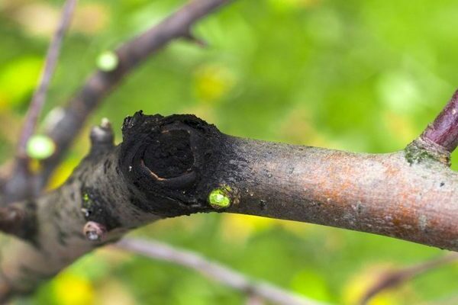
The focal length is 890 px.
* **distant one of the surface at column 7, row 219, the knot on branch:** the surface at column 7, row 219
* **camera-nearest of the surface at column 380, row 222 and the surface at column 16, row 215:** the surface at column 380, row 222
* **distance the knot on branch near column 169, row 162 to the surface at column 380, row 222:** 81 millimeters
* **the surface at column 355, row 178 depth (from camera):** 332 millimeters
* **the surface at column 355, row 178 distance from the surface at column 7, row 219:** 179 millimeters
